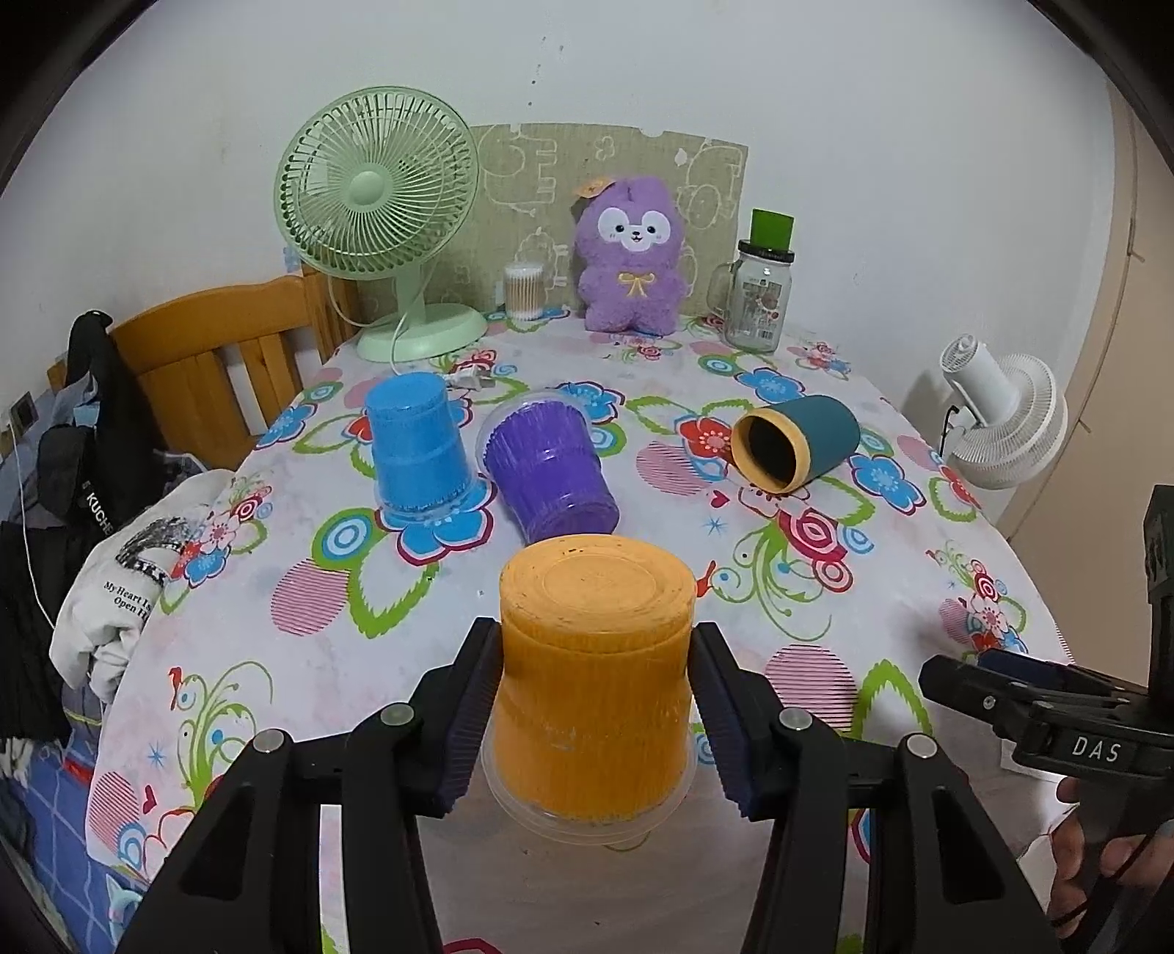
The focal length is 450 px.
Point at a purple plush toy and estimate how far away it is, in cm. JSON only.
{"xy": [632, 257], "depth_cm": 48.5}
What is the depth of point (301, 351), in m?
0.594
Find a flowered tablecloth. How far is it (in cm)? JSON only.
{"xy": [331, 624], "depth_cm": 22.0}
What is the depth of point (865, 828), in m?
0.141
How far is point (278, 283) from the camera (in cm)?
48.8
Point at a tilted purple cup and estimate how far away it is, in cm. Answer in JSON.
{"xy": [551, 470], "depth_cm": 23.9}
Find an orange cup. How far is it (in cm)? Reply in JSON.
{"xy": [596, 676], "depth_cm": 10.2}
